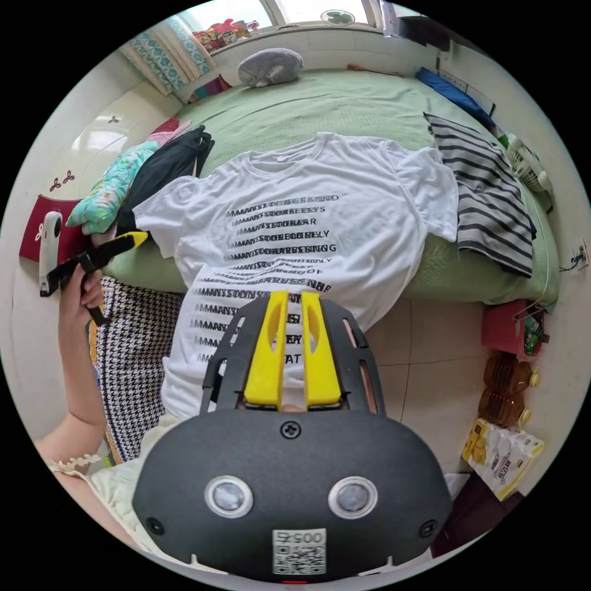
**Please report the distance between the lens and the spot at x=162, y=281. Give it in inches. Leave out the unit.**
17.5

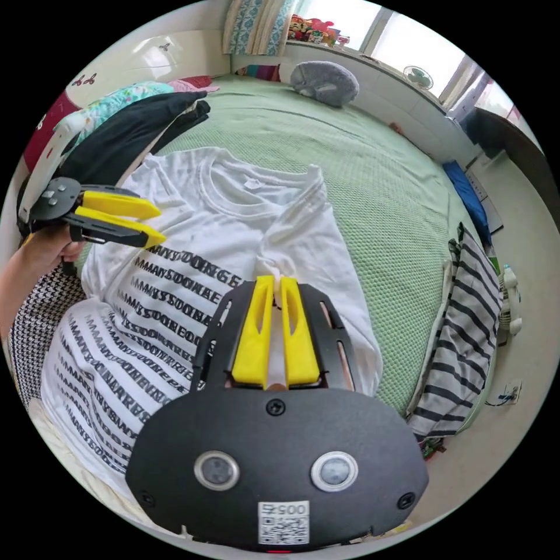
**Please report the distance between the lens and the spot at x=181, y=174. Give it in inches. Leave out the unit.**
8.7

